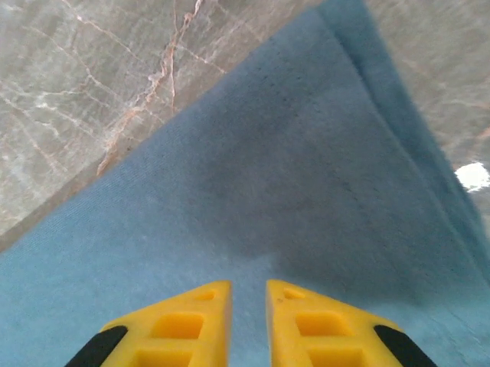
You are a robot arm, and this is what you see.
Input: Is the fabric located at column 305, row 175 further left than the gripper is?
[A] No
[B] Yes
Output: A
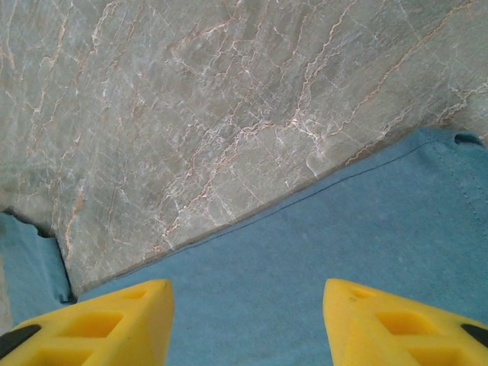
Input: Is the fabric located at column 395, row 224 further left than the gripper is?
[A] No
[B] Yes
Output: A
